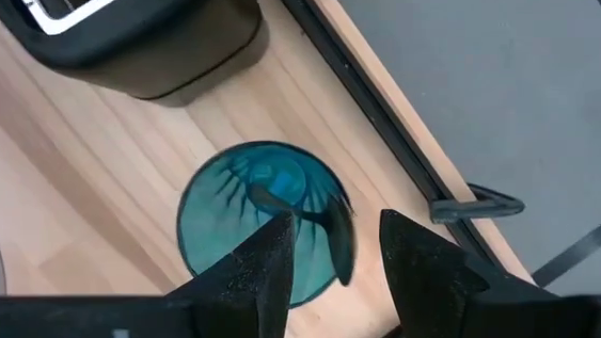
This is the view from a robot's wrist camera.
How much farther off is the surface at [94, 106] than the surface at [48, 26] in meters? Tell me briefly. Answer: It's 0.155 m deeper.
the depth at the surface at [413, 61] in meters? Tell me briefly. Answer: Roughly 1.186 m.
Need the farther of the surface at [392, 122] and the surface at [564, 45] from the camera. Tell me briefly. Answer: Farther: the surface at [564, 45]
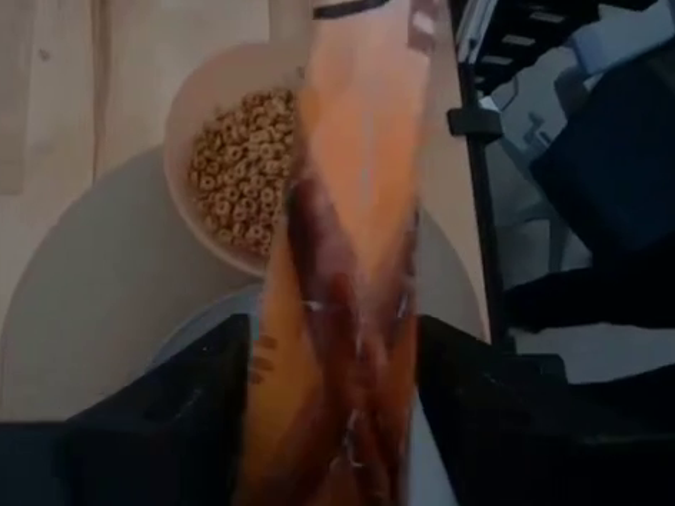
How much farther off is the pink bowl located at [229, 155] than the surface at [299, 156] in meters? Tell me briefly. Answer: It's 0.262 m deeper.
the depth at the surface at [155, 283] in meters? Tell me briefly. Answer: Roughly 0.327 m.
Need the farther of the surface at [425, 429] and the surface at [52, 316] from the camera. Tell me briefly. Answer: Farther: the surface at [425, 429]
